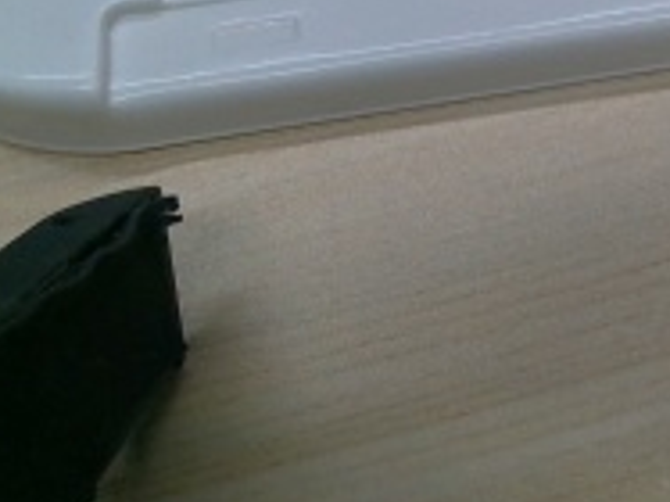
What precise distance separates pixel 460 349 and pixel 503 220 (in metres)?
0.019

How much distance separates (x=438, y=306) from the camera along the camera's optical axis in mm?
103

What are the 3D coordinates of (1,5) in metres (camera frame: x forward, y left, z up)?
(0.117, 0.046, 0.035)

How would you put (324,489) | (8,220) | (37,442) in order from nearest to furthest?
1. (37,442)
2. (324,489)
3. (8,220)

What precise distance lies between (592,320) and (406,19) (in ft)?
0.159

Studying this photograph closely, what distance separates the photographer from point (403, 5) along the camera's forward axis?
10.8cm

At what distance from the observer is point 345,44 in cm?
10.7

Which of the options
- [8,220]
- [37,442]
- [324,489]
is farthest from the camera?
[8,220]

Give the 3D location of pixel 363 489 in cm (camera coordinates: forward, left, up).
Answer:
(9.7, -0.4, -2.8)

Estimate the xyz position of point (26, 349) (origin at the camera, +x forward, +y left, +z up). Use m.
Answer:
(0.070, 0.024, -0.008)

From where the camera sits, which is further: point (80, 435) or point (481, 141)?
point (481, 141)

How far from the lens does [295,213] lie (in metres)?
0.111

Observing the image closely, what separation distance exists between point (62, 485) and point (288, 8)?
0.220 feet

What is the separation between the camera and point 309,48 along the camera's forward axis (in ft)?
0.354

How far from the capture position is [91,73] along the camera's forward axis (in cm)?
11.1

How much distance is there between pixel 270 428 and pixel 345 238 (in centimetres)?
2.6

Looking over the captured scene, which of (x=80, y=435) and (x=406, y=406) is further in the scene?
(x=406, y=406)

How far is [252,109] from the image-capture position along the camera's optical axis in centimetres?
11.2

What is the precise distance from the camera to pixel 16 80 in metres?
0.113

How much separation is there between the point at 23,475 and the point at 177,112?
0.184 ft

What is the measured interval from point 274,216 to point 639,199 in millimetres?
51

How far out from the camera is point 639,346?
0.096 m

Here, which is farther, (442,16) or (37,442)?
(442,16)
